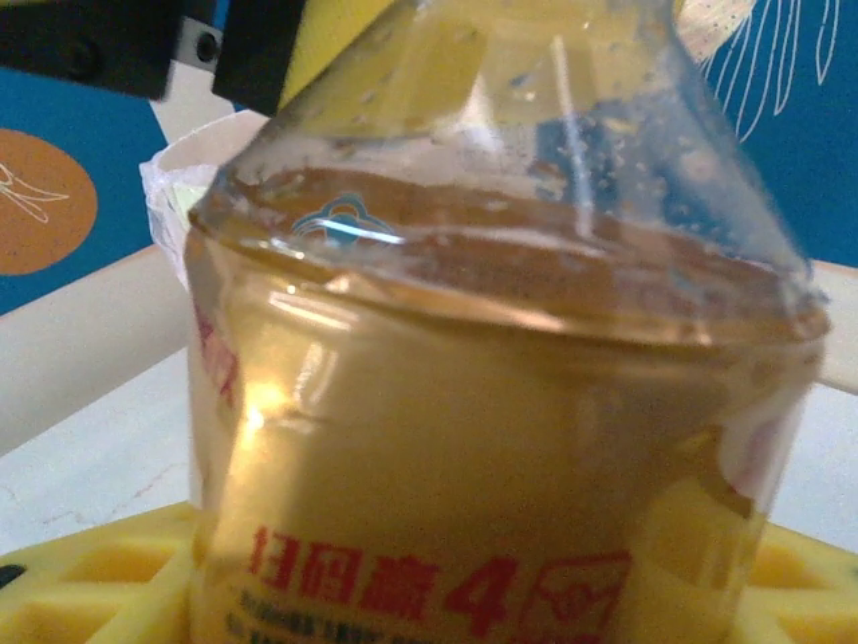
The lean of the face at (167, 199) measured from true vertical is 8°.
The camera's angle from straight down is 54°.
